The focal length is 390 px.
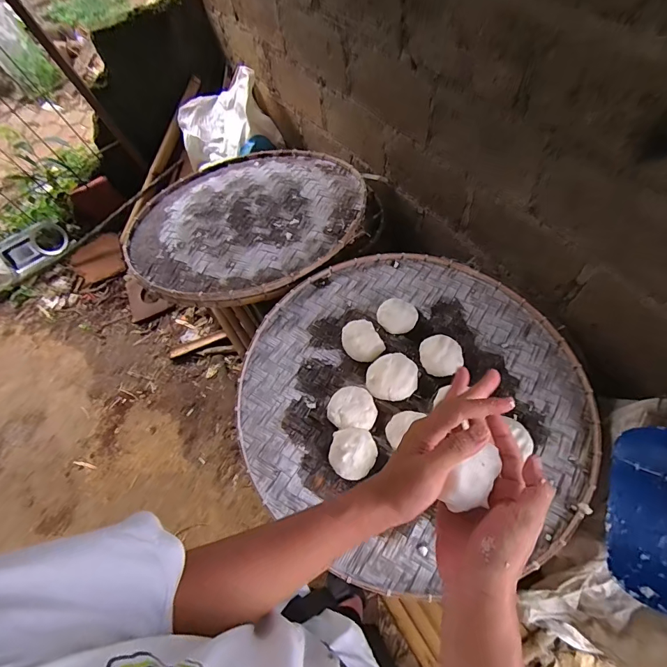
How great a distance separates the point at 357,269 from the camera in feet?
3.180

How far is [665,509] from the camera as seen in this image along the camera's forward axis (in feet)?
2.221

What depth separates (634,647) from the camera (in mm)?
690

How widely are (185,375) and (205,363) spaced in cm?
8.6

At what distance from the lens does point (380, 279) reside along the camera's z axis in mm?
957

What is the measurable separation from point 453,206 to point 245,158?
2.551 ft

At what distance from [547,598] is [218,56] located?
2076 mm

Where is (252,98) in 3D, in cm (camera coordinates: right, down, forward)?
(-31.1, -90.6, 150.2)

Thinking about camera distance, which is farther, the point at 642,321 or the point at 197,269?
the point at 197,269

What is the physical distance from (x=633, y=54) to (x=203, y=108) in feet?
4.881

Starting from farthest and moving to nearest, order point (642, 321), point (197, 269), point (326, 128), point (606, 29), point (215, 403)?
point (215, 403), point (326, 128), point (197, 269), point (642, 321), point (606, 29)

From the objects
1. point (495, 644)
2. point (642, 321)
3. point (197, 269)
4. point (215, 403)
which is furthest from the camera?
point (215, 403)

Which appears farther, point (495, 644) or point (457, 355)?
point (457, 355)

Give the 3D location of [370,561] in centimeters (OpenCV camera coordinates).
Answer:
(6.2, 38.9, 66.3)

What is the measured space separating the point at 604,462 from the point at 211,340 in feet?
4.525

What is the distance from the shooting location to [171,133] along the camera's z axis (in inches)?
67.00

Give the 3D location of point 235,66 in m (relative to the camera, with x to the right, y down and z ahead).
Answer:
(-0.379, -1.033, 1.506)

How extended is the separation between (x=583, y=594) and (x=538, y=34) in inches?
37.74

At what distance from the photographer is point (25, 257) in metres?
1.732

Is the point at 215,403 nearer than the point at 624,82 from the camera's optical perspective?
No

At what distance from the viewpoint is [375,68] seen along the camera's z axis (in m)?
0.950

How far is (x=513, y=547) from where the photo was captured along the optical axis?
1.025 feet

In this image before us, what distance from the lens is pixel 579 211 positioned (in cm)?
74.3
